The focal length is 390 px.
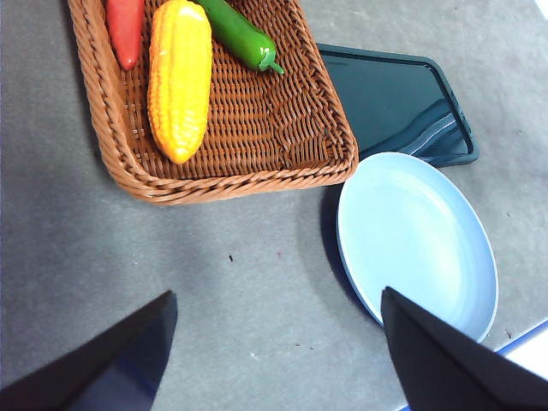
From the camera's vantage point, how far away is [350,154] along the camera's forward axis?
322 mm

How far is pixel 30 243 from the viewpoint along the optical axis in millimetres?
247

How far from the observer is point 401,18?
58.4cm

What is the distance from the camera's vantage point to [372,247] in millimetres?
374

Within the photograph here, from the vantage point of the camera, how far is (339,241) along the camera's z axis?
13.25 inches

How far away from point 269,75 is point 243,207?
0.439ft

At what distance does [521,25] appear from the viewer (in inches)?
32.06

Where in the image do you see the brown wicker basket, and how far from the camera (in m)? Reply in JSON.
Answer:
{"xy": [232, 183], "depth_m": 0.257}

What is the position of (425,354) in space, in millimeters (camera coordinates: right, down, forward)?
(34, 35, 91)

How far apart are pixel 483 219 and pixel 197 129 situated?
376 millimetres

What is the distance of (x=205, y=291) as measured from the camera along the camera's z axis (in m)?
0.29

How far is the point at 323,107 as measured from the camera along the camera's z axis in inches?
13.42

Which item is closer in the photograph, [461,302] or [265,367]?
[265,367]

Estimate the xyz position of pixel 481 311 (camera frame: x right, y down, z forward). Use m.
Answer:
(0.198, 0.104, 0.385)

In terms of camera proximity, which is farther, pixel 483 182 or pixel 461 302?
pixel 483 182

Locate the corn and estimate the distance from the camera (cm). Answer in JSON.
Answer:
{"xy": [181, 77], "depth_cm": 27.9}

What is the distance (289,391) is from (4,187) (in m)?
0.24

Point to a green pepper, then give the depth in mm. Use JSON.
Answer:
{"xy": [241, 35], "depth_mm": 346}

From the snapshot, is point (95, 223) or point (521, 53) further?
point (521, 53)

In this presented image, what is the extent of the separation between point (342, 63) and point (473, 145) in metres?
0.21
